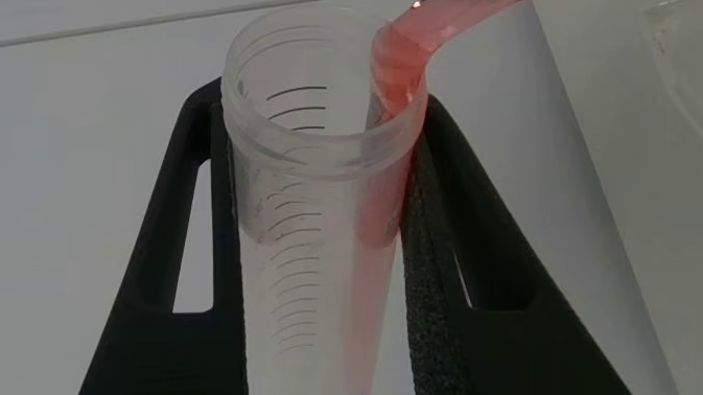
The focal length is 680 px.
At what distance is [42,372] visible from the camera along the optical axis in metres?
0.327

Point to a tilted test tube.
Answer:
[320, 199]

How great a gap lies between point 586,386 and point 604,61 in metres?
0.314

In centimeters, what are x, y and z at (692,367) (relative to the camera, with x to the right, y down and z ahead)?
(16.8, 8.3, 37.1)

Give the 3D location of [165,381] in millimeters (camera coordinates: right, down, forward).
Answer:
(-20, 19, 71)

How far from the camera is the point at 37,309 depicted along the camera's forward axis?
0.336 meters

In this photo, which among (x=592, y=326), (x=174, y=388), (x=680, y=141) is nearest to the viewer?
(x=174, y=388)

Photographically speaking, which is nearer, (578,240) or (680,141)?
(680,141)

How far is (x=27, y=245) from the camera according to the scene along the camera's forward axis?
13.56 inches

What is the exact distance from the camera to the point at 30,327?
333mm

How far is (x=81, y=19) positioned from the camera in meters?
0.387

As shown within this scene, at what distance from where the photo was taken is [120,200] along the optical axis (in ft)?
1.174

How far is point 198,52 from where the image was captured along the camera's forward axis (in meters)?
0.390

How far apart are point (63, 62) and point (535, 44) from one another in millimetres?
281

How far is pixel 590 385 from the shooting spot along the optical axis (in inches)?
2.93

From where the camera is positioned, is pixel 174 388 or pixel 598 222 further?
pixel 598 222

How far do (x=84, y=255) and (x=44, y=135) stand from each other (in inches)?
2.96

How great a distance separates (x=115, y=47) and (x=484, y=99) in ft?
0.720
